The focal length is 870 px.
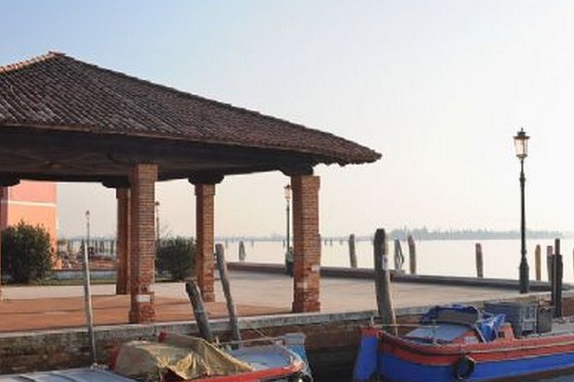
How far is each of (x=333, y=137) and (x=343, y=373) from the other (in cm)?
627

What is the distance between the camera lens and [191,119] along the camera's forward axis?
20.2m

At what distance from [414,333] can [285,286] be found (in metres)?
13.5

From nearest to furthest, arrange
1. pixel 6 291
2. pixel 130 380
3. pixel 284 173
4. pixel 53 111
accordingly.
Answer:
pixel 130 380 → pixel 53 111 → pixel 284 173 → pixel 6 291

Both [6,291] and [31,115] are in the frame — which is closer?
[31,115]

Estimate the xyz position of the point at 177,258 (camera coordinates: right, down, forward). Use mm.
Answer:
(-4484, 2760, 36272)

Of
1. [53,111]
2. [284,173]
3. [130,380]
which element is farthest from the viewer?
[284,173]

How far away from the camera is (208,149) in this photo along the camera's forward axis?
19733mm

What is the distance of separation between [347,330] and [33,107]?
838cm

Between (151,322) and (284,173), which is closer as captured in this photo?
(151,322)

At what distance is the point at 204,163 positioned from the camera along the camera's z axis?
67.3ft

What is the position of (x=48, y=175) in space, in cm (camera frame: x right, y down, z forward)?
(-727, -47, 2698)

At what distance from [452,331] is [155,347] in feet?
22.6

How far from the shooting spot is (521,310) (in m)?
20.0

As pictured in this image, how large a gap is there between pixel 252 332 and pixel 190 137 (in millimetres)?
4343

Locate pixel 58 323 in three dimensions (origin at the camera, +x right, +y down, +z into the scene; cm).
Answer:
(-482, 280, 1872)

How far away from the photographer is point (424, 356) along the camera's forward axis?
17999 millimetres

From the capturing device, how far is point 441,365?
59.5ft

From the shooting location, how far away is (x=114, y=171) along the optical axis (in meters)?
25.1

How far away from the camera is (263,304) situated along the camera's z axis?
23.5 metres

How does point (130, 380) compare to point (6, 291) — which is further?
point (6, 291)

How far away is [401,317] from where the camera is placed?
2080 cm

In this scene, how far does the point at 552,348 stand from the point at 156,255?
20860mm
